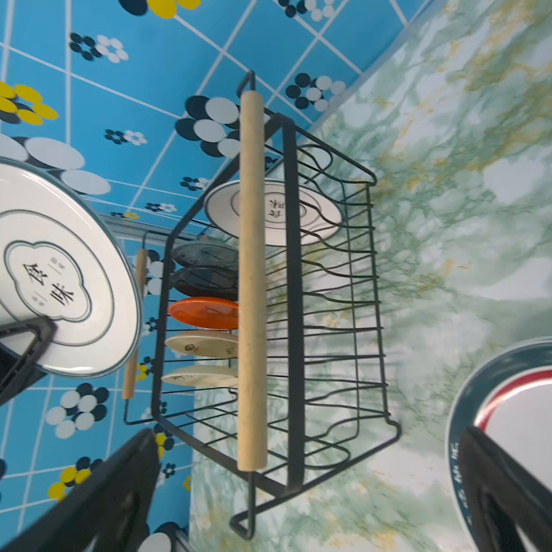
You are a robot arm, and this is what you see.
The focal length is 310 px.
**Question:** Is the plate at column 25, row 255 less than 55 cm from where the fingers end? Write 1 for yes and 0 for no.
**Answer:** 1

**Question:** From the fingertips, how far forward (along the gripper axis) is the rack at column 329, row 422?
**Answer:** 0.215 m

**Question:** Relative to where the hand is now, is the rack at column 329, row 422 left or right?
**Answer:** right

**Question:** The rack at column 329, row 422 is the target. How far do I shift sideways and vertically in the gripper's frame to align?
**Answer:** right 0.033 m, down 0.264 m

